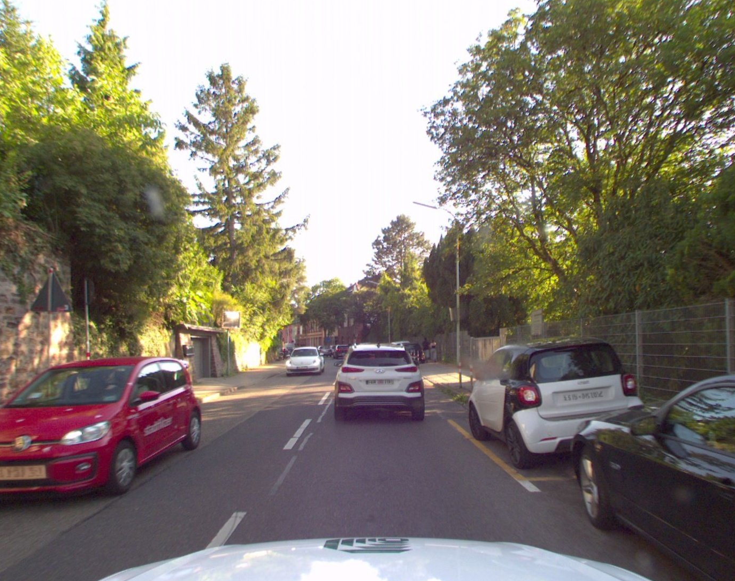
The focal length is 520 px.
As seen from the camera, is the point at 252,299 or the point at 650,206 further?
the point at 252,299

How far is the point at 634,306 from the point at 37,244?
11824 mm

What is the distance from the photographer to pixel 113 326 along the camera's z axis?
13.8 m

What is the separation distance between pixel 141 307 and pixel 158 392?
886cm

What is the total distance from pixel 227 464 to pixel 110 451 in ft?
5.53

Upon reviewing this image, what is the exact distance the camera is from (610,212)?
1219cm

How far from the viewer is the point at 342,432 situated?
29.4 feet

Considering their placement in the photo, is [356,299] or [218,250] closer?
[218,250]

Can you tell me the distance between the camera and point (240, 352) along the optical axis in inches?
1225

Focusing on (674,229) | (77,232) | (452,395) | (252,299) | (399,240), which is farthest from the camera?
(399,240)

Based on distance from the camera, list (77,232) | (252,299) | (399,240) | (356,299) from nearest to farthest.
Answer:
(77,232) < (252,299) < (399,240) < (356,299)

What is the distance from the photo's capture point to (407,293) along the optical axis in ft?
164

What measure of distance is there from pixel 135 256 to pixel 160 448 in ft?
25.0

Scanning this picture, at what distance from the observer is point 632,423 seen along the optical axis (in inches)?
130

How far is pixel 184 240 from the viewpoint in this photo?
1466 centimetres

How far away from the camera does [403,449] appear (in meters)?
7.42

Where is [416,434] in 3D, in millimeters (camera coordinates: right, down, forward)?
(827, 2442, 8705)

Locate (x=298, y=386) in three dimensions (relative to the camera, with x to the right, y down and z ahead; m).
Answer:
(-2.62, 3.64, 19.28)

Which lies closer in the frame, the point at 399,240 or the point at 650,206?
the point at 650,206

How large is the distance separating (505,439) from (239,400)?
1032 centimetres

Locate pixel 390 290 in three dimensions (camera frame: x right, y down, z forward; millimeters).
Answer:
(2407, 165, 55869)

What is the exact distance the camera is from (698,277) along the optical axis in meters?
8.67

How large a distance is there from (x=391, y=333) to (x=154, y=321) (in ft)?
142
